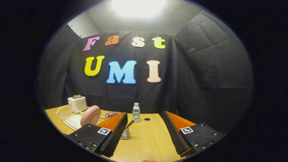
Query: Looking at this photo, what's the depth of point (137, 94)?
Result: 78.9 cm
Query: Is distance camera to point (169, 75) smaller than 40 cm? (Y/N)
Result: N
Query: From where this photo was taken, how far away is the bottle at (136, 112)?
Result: 51.4 cm
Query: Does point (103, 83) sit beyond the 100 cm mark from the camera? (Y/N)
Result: N
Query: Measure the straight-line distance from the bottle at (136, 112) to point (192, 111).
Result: 51.8 cm
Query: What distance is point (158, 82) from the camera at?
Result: 83.0 cm
